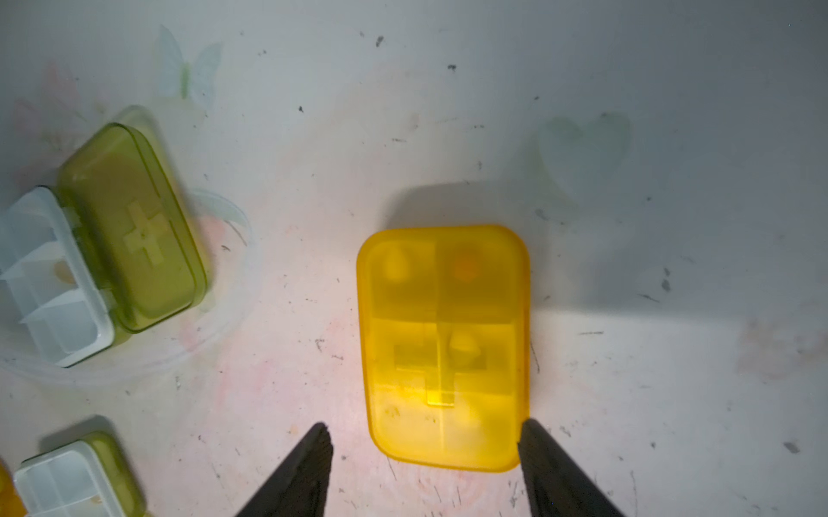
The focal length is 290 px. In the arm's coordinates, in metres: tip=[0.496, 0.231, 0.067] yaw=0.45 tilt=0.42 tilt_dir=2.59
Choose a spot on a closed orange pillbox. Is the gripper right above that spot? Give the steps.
Closed orange pillbox: pixel (443, 349)
Spot straight below the gripper: (431, 396)
Gap right in the image ≈ 0.004 m
Gap up in the image ≈ 0.018 m
Image right, in the arm's axes = (cos(yaw), sin(yaw)) = (cos(0.45), sin(0.45)) = (0.900, 0.435)
Image up, in the arm's axes = (-sin(yaw), cos(yaw)) = (-0.435, 0.900)
Move = gap right × image right + gap up × image up = 0.004 × (0.900, 0.435) + 0.018 × (-0.435, 0.900) = (-0.004, 0.018) m
New position = tip + move = (0.496, 0.231) + (-0.004, 0.018) = (0.492, 0.249) m
Distance to move = √((-0.004)² + 0.018²) = 0.018 m
Lined up (within 0.02 m)? 0.018 < 0.02, so yes
